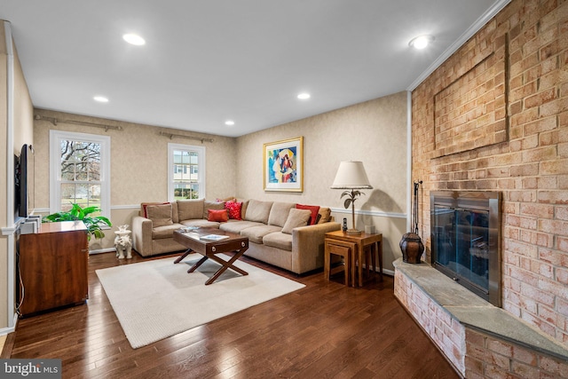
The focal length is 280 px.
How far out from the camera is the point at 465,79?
231 cm

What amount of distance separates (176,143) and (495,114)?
5.36 m

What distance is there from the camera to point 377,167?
3830 millimetres

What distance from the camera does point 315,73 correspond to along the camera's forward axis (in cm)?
299

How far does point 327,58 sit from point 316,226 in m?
2.16

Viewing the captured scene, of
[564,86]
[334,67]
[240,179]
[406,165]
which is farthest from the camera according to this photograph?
[240,179]

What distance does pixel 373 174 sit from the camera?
3.88m

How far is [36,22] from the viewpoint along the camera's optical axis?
82.1 inches

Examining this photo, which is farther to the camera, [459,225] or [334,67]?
[334,67]

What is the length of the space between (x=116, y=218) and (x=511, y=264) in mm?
5525

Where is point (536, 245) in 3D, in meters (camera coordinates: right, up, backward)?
(1.45, -0.32, -1.59)

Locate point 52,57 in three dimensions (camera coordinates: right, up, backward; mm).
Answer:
(-2198, 1257, -2629)

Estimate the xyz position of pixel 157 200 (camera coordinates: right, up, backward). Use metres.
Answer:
(-2.53, -0.21, -5.53)

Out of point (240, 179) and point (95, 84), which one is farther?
point (240, 179)

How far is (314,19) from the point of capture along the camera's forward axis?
6.67 ft

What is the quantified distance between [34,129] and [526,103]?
5.89 meters

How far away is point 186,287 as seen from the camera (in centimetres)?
322

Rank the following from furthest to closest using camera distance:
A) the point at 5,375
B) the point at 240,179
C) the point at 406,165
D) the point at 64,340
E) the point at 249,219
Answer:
1. the point at 240,179
2. the point at 249,219
3. the point at 406,165
4. the point at 64,340
5. the point at 5,375

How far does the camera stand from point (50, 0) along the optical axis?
1838 millimetres

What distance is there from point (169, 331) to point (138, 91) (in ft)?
9.53

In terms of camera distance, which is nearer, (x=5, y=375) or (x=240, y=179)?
(x=5, y=375)

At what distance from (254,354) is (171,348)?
61 centimetres

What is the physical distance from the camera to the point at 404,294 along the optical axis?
2725 mm
